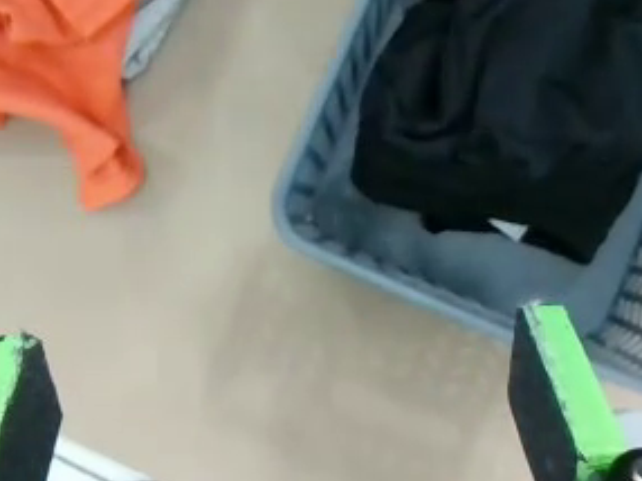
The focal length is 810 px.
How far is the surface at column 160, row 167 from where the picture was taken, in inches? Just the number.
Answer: 19.9
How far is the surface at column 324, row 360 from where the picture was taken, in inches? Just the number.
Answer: 19.8
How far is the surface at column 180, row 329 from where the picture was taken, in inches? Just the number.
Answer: 19.9
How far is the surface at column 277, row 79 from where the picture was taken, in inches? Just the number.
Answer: 19.8
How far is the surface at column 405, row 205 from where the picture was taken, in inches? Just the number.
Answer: 16.0
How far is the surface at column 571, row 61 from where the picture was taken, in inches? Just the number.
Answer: 15.6
